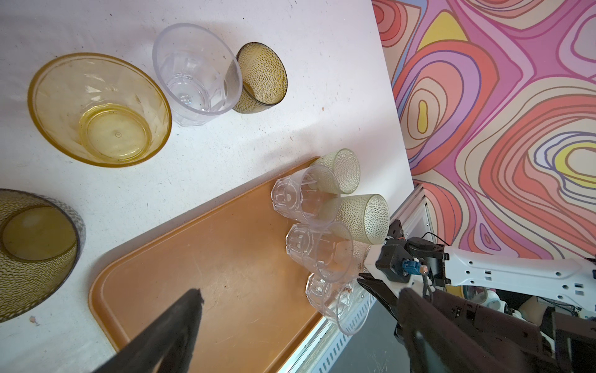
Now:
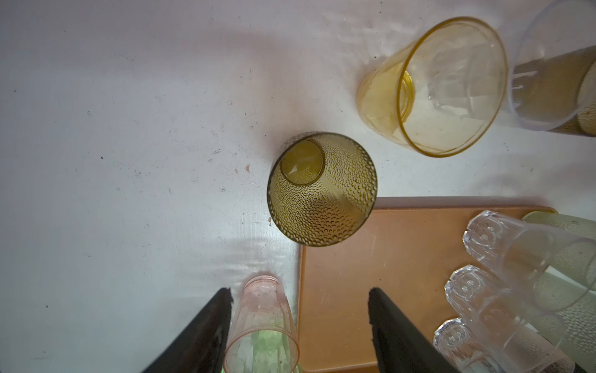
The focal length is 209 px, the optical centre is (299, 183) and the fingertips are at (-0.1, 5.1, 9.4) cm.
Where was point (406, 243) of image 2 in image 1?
[229, 241]
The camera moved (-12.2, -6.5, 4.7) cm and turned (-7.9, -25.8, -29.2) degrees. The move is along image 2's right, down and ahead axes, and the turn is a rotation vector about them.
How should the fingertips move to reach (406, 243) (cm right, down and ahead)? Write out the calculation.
In image 1: (229, 241)
Lens distortion: small
With the camera's turn undone = (229, 241) rotated by (7.9, 25.8, 29.2) degrees = (312, 194)
Shift in x = 312 - 406 = -94 px
Pixels from centre = 312 - 299 = 13 px
Depth = (focal length * move right - pixels from centre * move ahead) / shift = (209 * (-12.2) - 13 * 4.7) / (-94) = (-2549.8 - 61.1) / (-94) = -2610.9 / (-94) = 27.8 cm
Right of the camera ~ 14.2 cm
Down from the camera ~ 7.6 cm
Offset = (right, down, depth) - fingertips = (14.2, 7.6, 27.8) - (-0.1, 5.1, 9.4) = (14.3, 2.5, 18.4) cm
Between the fingers? no
